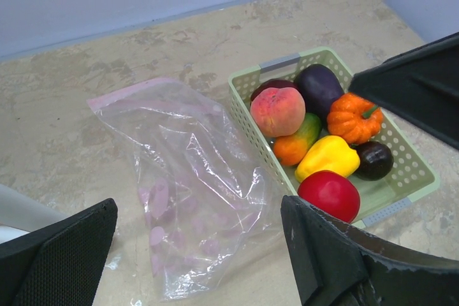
Pushed sideways the long way to the frame's border, which border does the pale green basket near <389, 194> hit, left or right?
[a] right
[b] left
Answer: b
Moving the food near <327, 189> the greatest distance sideways to touch a side border, which border, right or left, would it touch?
[a] right
[b] left
Answer: b
